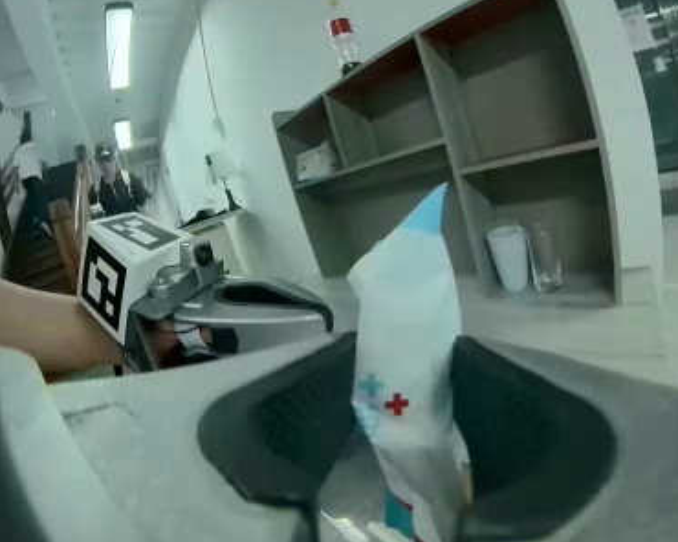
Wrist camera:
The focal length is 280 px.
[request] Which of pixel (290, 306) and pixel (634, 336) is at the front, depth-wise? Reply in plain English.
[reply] Comparing pixel (290, 306) with pixel (634, 336), the nearer to the camera is pixel (290, 306).
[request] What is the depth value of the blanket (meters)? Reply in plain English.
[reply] I can't see the blanket here.
